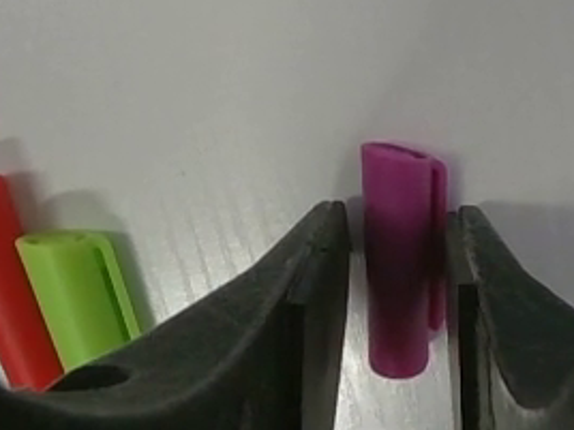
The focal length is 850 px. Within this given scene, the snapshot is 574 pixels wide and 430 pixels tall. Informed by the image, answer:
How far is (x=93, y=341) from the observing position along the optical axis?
160 millimetres

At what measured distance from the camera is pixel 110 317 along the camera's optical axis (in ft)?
0.527

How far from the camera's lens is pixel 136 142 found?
6.06 inches

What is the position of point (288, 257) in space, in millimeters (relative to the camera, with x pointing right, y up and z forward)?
(0, -6, 119)

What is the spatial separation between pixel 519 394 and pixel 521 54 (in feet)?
0.350

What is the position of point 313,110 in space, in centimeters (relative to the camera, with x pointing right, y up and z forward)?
(0.5, 1.8, 14.6)

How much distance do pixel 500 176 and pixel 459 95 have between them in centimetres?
1.6

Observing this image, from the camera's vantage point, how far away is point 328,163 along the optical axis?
0.149 m

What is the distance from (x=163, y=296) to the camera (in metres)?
0.163

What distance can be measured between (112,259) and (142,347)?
70mm

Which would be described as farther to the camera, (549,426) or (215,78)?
(215,78)

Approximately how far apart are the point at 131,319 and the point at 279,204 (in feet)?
0.114

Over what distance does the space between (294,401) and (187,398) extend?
34mm

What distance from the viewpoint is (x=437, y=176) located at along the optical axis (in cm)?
14.4

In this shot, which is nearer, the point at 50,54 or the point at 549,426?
the point at 549,426

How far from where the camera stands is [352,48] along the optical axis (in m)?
0.142

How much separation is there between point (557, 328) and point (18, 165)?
0.350ft

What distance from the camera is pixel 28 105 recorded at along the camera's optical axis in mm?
155

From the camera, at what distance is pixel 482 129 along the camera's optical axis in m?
0.142

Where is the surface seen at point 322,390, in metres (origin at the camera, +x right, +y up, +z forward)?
(0.005, -0.024, 0.123)
